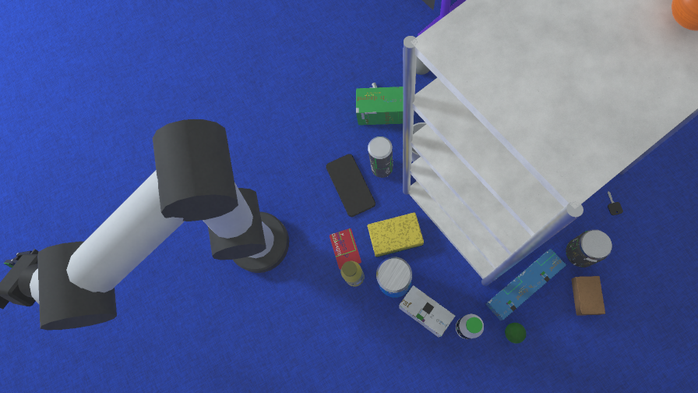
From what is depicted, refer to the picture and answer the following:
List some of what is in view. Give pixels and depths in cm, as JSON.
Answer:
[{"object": "bottle", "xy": [352, 273], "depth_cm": 103.5}, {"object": "box", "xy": [379, 105], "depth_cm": 120.0}]

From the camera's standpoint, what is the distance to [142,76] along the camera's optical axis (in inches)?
54.00

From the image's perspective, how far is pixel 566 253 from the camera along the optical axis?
111.5 cm

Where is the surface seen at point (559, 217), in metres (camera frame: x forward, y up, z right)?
(0.568, -0.024, 0.236)

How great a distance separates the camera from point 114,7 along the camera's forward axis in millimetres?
1449

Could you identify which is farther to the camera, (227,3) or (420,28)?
(227,3)

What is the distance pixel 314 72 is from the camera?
1.322 m

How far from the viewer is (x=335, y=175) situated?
4.018 feet

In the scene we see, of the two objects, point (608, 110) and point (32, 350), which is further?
point (32, 350)

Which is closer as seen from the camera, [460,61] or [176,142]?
[460,61]

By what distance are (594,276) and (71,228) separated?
4.038 feet

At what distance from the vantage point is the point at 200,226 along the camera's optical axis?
48.44 inches

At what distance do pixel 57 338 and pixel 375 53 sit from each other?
1040 millimetres

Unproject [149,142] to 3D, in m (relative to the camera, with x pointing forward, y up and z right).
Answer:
(1.311, 0.140, -0.516)

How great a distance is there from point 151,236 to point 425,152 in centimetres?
47.1

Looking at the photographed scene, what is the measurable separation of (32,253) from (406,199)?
778 mm

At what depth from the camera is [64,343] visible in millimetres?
1181

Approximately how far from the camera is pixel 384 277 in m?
1.041
